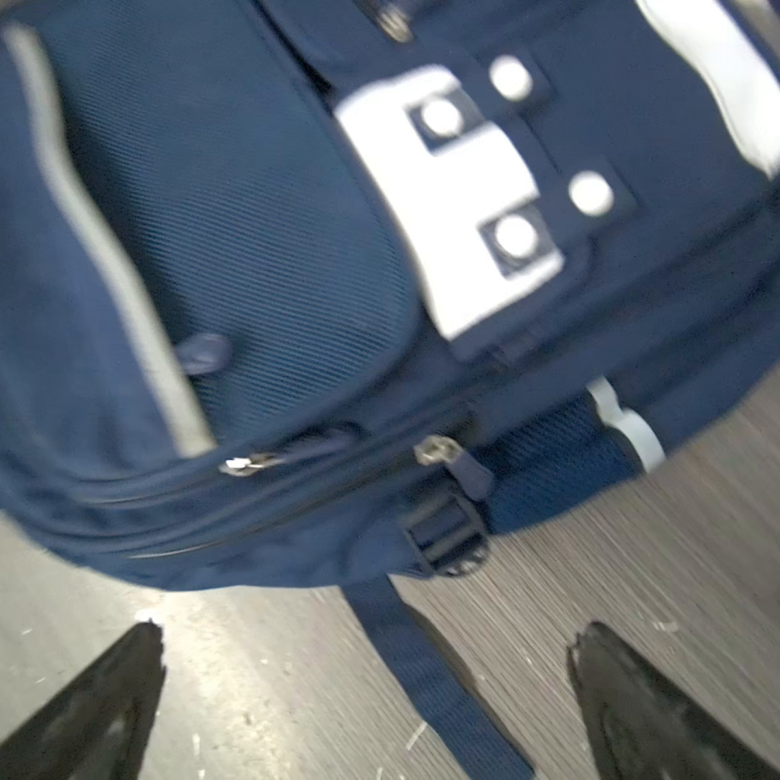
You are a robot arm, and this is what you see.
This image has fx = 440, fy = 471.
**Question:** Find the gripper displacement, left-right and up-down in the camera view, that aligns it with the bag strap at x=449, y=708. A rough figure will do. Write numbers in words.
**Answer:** Right one inch, down six inches

